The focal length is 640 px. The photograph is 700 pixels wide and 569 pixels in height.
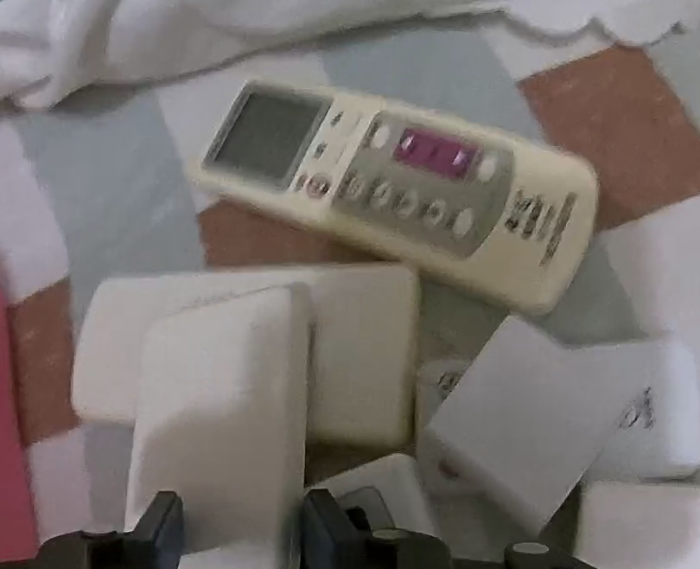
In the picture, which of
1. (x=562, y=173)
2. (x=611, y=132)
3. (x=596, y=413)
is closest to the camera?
(x=596, y=413)

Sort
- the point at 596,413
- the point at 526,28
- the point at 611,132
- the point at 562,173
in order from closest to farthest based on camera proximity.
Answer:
the point at 596,413 < the point at 562,173 < the point at 611,132 < the point at 526,28

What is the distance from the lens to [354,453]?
0.597 ft

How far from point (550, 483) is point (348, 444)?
0.060 metres

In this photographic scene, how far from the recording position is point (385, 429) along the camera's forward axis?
0.176 metres

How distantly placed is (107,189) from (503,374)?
18.4 centimetres

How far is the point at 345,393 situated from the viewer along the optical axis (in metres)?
0.182

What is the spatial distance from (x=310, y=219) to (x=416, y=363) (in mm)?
59

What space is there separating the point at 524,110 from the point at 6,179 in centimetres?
21.9

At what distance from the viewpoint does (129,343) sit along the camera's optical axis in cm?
21.1

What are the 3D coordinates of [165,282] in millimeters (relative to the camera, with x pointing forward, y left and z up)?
(216, 63, 1)

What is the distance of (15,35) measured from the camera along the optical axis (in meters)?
0.203

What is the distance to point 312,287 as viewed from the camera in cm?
19.6

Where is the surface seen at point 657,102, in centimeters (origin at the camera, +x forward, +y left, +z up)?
(21.0, -11.4, 6.8)

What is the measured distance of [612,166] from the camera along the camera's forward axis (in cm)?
20.5

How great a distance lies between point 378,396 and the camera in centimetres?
18.0

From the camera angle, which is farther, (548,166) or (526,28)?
(526,28)

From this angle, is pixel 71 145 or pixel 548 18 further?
pixel 71 145

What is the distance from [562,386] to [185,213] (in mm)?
159

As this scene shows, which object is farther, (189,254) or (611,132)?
(189,254)

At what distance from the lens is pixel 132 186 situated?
0.842 ft

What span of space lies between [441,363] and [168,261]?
0.371 ft

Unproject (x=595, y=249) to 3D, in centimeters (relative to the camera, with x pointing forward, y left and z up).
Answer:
(19.6, -7.9, 1.3)
